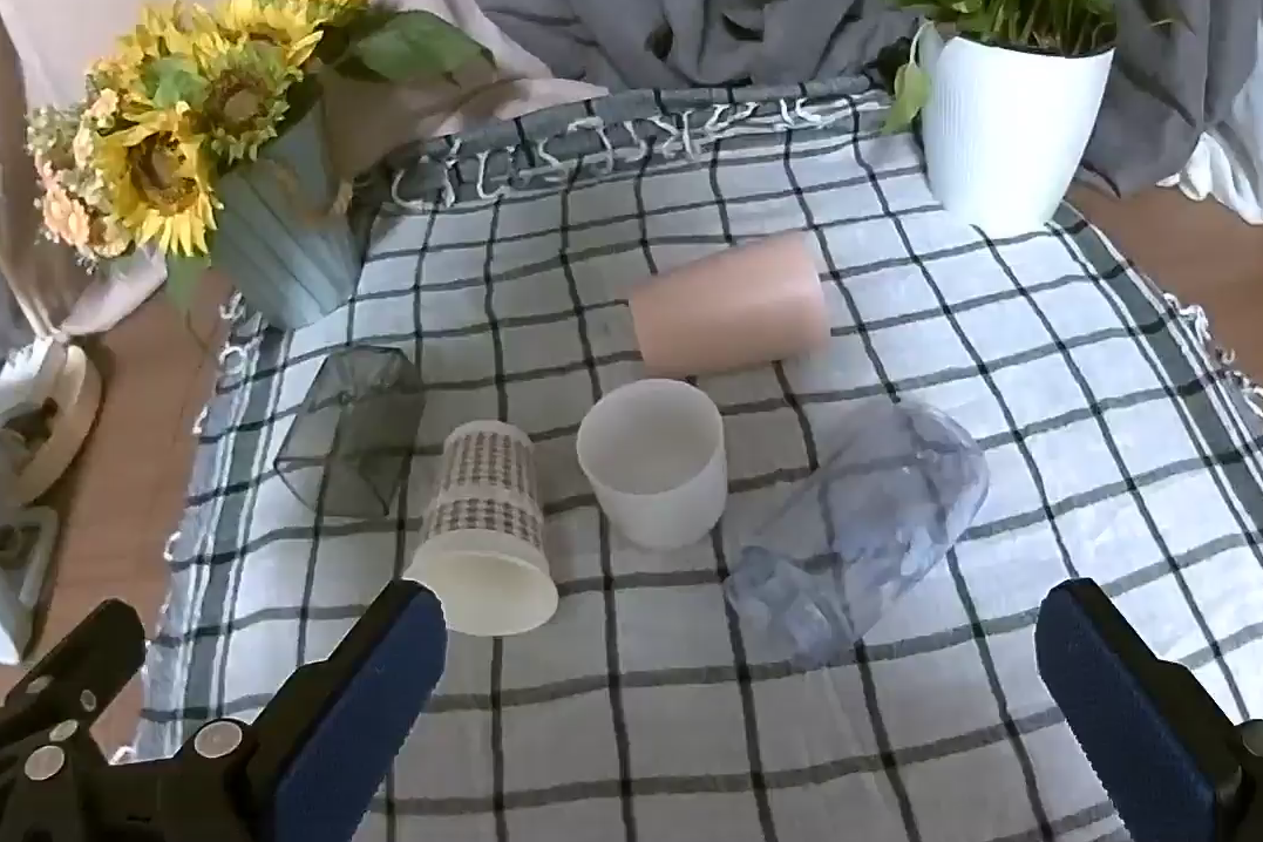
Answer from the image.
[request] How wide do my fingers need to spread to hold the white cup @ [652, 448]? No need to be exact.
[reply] Approx. 67 mm.
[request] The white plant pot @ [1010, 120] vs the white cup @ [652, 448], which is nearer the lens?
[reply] The white cup.
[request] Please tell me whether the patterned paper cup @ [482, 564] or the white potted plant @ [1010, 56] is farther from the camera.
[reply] The white potted plant.
